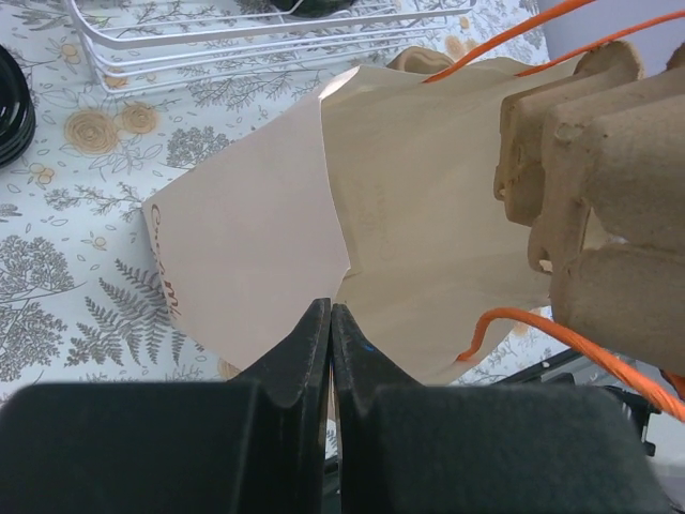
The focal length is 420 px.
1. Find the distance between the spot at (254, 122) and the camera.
Estimated at 425 mm.
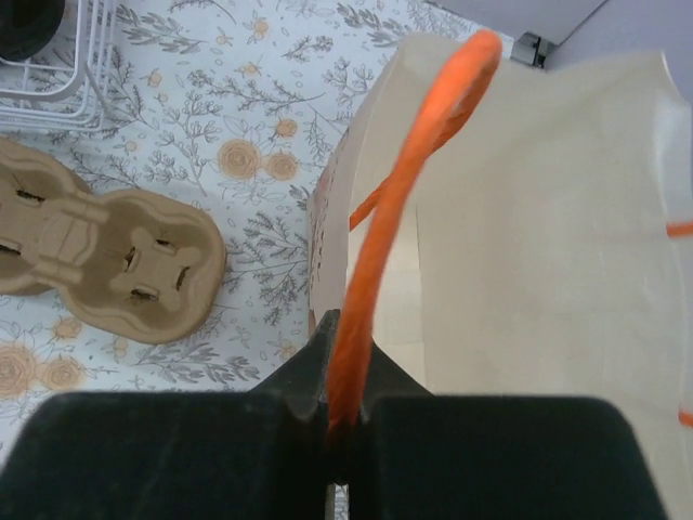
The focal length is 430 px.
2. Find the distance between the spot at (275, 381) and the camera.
Estimated at 85 mm.
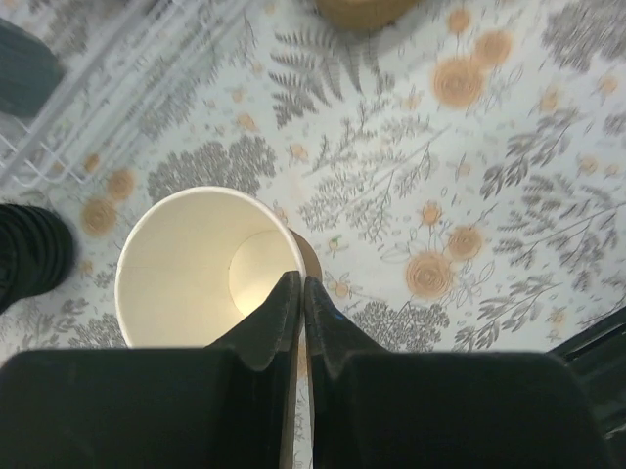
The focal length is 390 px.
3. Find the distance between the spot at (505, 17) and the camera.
Estimated at 331 mm.
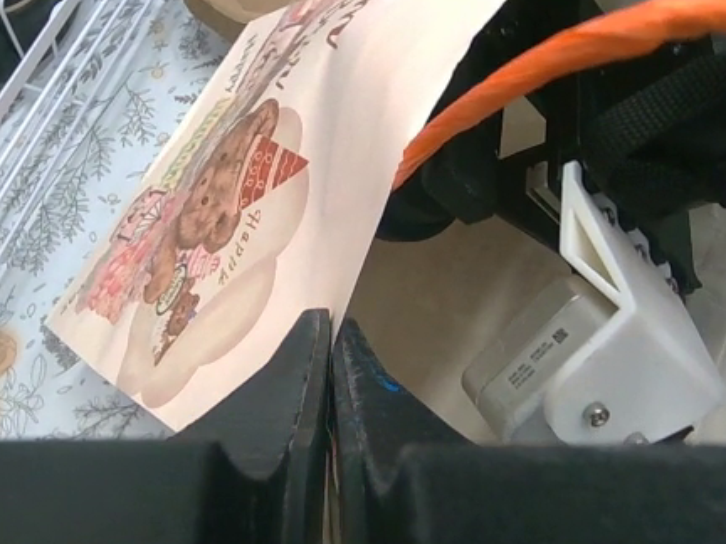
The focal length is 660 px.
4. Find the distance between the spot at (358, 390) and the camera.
Estimated at 97 mm.
